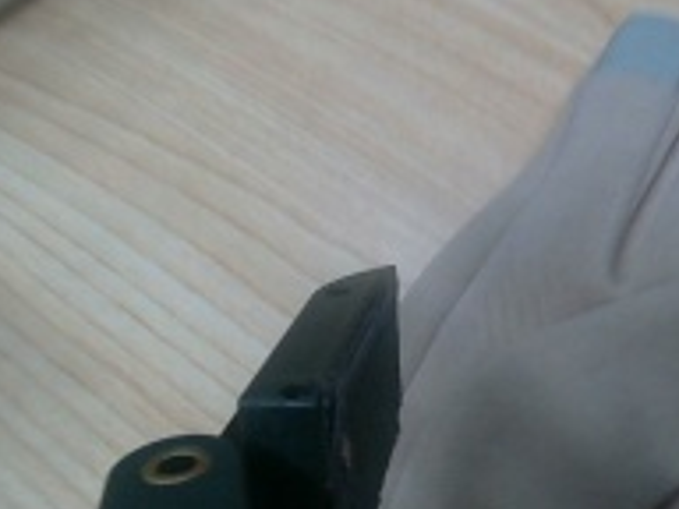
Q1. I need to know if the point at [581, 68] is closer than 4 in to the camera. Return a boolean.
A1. false

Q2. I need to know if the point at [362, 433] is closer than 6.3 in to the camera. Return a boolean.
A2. true

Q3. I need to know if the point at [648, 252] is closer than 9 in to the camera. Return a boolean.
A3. true

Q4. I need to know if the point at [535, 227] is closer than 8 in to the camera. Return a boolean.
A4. true

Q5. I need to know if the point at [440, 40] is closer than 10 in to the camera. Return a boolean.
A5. true

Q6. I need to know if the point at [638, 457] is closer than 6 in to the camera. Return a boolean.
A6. true

